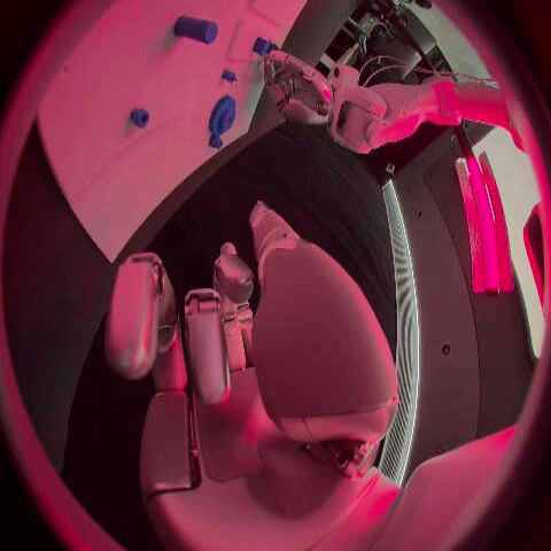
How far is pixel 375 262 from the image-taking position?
1.237 meters

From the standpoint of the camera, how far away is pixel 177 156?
0.180 metres

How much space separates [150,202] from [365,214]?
5.737 ft

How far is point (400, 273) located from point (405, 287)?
6.45 inches

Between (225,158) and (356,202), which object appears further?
(356,202)

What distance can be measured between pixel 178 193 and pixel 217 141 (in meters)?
0.111

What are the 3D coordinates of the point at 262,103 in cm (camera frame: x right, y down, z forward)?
(-2.2, -35.9, 31.1)

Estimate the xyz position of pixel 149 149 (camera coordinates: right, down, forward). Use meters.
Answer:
(-0.139, -0.116, 0.124)

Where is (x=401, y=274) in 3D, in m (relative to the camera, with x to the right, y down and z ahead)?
(1.412, -0.003, 1.332)

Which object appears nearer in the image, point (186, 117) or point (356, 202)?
point (186, 117)

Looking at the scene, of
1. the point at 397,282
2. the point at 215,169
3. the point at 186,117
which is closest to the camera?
the point at 186,117

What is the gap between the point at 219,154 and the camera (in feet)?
1.042

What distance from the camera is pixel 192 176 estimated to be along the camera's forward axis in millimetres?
271

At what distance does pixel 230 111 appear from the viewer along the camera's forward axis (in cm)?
19.9

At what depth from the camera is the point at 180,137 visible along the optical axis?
160 mm

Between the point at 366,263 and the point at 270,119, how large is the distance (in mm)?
1120

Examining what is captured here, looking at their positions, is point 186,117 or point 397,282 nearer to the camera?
point 186,117

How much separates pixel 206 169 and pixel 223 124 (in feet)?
0.399

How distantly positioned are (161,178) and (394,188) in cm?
306.7

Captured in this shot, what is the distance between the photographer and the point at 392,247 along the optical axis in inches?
62.50

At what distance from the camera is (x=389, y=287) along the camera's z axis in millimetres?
1269

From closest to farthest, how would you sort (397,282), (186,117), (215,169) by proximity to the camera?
(186,117) → (215,169) → (397,282)

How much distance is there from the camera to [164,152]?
0.150 meters
